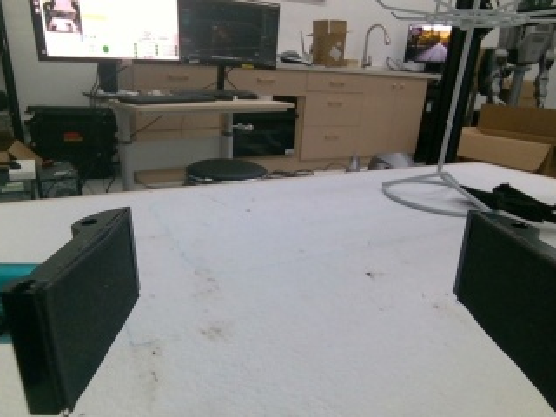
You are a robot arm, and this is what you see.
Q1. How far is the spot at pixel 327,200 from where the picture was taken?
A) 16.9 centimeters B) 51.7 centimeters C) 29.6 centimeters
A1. B

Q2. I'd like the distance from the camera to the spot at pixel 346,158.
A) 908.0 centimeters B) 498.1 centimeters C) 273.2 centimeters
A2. C

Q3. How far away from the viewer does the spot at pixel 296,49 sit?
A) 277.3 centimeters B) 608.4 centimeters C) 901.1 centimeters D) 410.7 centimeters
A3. A

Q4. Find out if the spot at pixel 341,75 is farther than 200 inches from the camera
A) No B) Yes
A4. A

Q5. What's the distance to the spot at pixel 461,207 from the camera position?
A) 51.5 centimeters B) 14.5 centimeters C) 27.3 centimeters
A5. A

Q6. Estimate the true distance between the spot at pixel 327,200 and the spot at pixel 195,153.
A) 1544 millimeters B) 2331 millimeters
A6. A

